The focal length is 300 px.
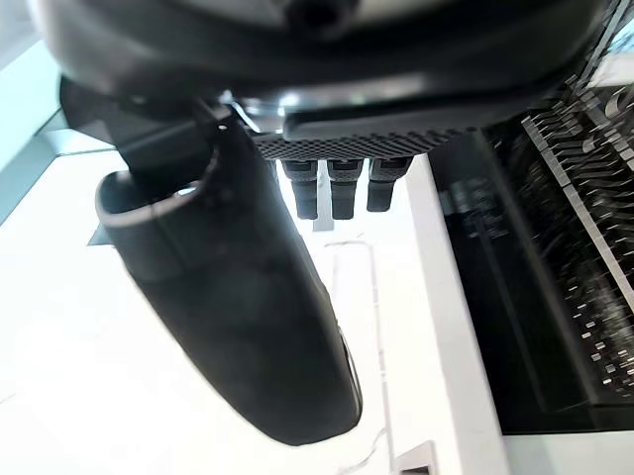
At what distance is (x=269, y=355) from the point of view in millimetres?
68

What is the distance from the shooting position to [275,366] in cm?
7.0

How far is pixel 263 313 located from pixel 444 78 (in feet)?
0.18

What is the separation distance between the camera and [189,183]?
0.180 feet

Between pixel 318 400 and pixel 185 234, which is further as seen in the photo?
pixel 318 400

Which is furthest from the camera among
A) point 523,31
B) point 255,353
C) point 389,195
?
point 389,195

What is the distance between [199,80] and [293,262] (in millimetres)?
37

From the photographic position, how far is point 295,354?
0.232ft

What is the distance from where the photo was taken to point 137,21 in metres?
0.04

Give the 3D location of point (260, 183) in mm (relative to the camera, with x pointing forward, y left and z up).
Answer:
(57, 12, 11)

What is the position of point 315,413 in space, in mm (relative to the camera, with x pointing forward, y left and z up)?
(81, 2, -47)

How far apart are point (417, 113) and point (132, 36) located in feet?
0.14

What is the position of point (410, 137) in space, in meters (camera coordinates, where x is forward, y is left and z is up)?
(0.067, -0.020, 0.024)

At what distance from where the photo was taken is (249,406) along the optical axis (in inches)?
2.94

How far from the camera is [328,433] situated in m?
0.09

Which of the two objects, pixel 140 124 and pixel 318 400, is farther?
pixel 318 400

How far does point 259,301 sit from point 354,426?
57 mm

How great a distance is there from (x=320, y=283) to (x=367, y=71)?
2.04 inches

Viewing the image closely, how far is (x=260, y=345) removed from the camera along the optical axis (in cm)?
6.6

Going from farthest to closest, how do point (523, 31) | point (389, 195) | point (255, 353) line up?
point (389, 195)
point (255, 353)
point (523, 31)

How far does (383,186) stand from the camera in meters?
0.16

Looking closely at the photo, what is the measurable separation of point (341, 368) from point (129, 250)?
2.30 inches
